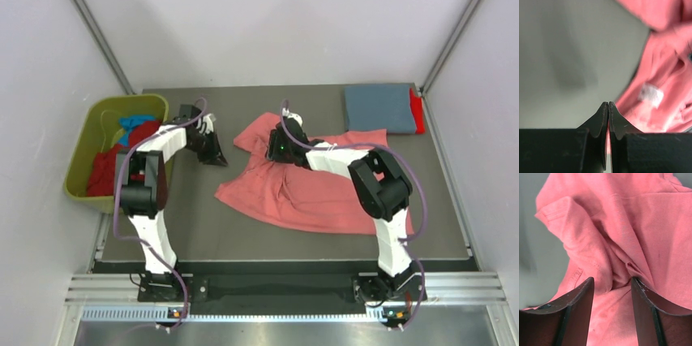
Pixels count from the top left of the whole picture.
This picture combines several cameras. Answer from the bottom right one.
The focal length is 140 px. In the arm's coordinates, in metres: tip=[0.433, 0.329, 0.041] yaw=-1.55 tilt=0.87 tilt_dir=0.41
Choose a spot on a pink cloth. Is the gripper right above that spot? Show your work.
Pink cloth: pixel (652, 227)
Spot straight below the gripper: (612, 279)
Gap right in the picture ≈ 0.037 m
Gap up in the picture ≈ 0.054 m
Picture right, in the arm's axes = (cos(yaw), sin(yaw)) = (cos(-1.55), sin(-1.55)) = (0.021, -1.000)
Picture up, in the arm's axes = (-sin(yaw), cos(yaw)) = (1.000, 0.021)
Move = gap right * picture right + gap up * picture up = 0.037 * (0.021, -1.000) + 0.054 * (1.000, 0.021) = (0.055, -0.036) m
Target = tip + move = (0.433, 0.329) + (0.055, -0.036) = (0.488, 0.293) m
Distance to move = sqrt(0.055^2 + (-0.036)^2) = 0.066 m
Lined up (within 0.02 m)? 0.066 >= 0.02, so no
